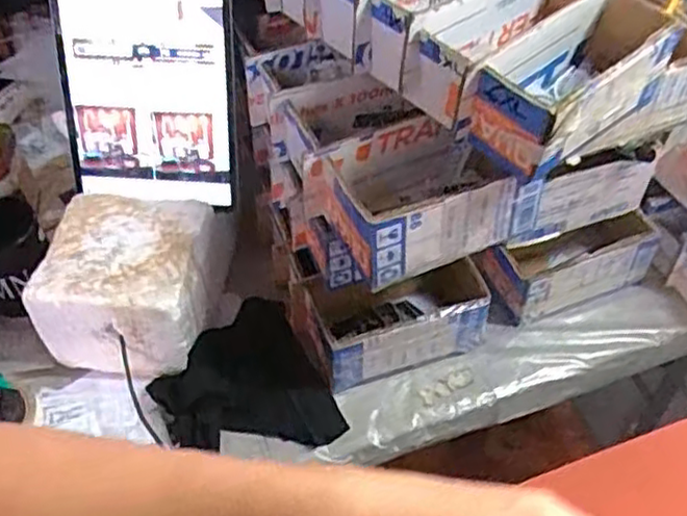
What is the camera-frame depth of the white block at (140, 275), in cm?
69.7
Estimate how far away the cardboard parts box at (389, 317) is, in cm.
68.9
